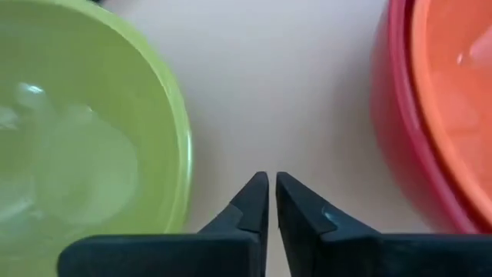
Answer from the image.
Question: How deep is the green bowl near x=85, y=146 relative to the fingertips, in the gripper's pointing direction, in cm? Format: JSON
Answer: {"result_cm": 6.8}

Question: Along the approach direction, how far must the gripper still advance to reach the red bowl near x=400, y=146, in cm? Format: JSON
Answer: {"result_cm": 0.9}

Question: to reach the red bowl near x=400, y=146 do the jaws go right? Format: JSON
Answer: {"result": true}

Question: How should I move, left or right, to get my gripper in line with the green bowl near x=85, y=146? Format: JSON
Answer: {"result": "left"}

